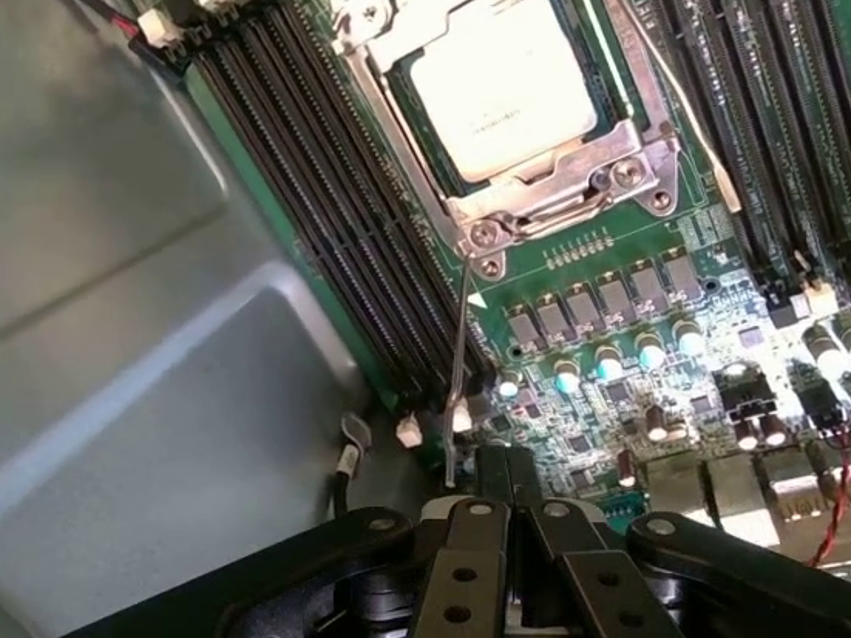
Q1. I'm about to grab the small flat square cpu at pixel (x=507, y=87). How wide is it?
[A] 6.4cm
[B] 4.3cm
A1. [B]

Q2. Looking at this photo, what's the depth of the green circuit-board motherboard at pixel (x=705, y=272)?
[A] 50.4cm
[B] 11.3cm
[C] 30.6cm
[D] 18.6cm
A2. [D]

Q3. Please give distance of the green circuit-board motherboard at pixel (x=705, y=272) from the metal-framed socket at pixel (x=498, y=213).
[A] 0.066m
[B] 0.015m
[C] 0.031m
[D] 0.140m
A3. [A]

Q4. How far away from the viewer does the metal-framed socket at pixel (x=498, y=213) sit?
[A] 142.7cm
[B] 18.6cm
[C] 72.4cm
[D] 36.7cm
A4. [B]

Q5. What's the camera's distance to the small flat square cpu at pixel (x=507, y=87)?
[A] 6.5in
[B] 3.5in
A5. [A]

